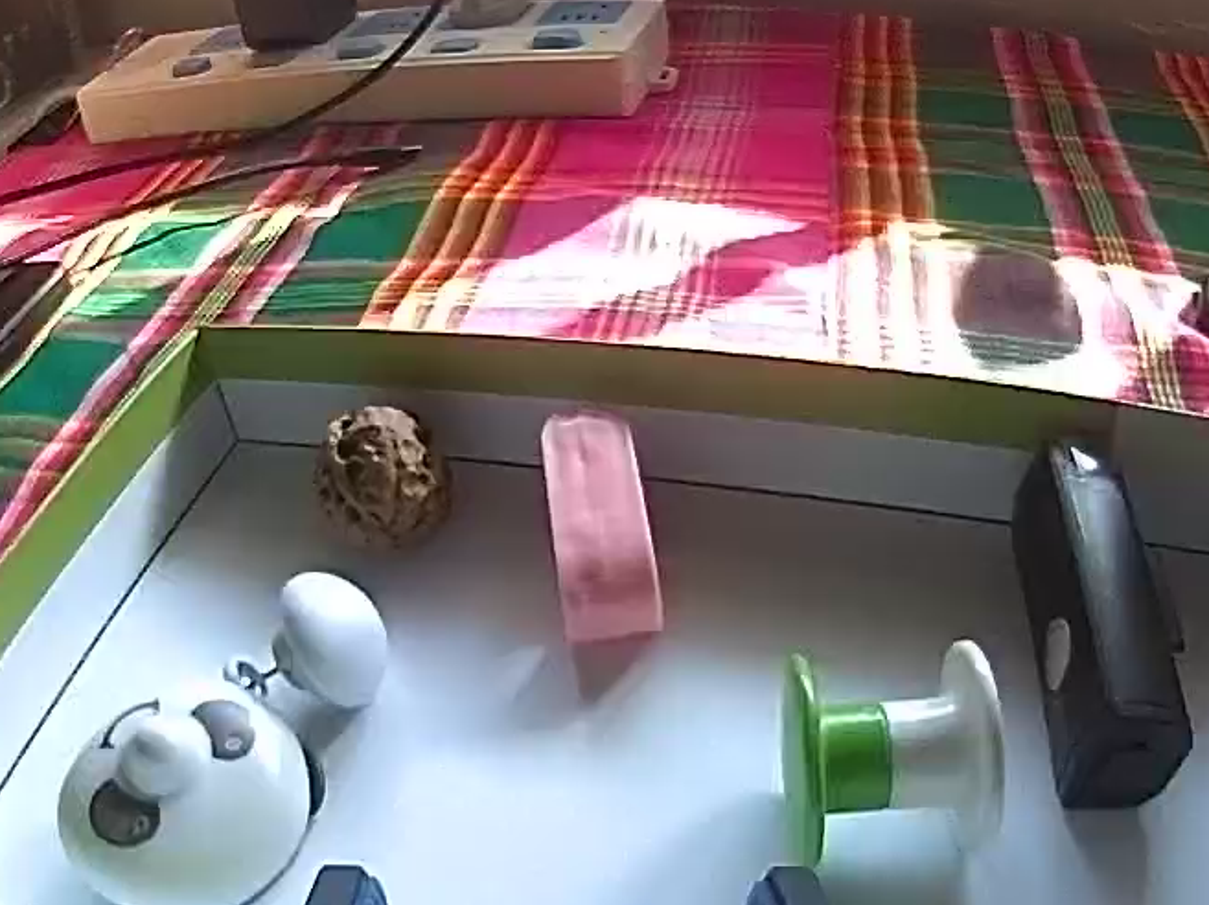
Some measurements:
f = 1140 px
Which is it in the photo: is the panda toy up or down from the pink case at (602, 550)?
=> Down
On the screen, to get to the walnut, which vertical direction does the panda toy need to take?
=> Up
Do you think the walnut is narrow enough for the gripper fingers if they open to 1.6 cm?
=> Nope
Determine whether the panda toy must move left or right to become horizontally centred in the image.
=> Right
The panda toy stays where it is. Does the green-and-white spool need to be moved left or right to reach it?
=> Left
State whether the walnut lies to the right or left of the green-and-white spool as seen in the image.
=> Left
